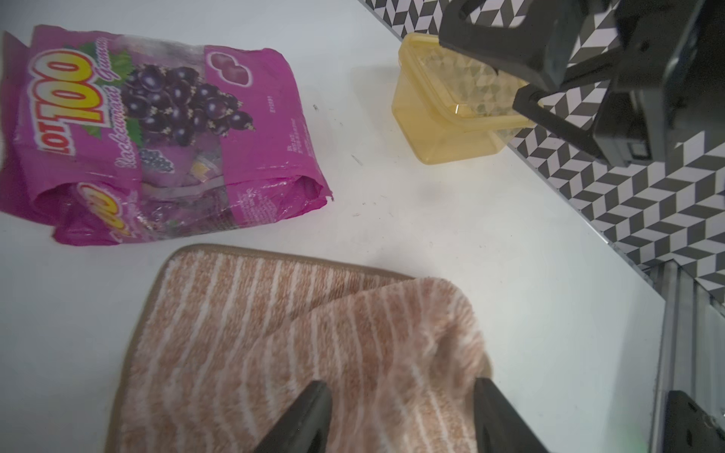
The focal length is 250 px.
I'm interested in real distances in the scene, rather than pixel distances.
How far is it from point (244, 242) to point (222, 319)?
5.5 cm

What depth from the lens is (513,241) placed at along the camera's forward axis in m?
0.30

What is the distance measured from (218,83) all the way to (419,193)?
0.664ft

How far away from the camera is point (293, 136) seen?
0.19 m

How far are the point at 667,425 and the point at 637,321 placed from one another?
0.11 m

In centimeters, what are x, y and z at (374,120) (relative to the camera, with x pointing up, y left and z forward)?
(12.6, -0.5, 31.0)

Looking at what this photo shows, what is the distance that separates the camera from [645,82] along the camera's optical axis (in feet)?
0.27

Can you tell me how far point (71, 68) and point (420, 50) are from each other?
285 mm

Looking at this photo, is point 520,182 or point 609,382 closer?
point 609,382

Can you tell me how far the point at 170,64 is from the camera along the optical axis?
0.18 m

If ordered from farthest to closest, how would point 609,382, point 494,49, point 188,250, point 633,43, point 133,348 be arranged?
point 609,382 > point 188,250 > point 133,348 > point 494,49 > point 633,43

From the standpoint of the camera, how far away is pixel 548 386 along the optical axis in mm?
232

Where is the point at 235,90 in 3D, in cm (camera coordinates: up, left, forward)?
(9.8, 10.1, 18.9)

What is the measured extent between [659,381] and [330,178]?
41.2 cm

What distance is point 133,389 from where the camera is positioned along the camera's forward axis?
14.3cm

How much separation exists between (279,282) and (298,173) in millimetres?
79

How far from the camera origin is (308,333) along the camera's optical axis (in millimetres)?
181

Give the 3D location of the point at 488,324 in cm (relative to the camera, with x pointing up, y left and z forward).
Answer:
(-8.2, -11.1, 23.9)

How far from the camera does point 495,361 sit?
0.23 meters

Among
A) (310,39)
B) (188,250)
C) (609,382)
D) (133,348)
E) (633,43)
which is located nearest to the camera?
(633,43)

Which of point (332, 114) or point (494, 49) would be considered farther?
point (332, 114)

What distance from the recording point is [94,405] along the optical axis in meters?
0.14
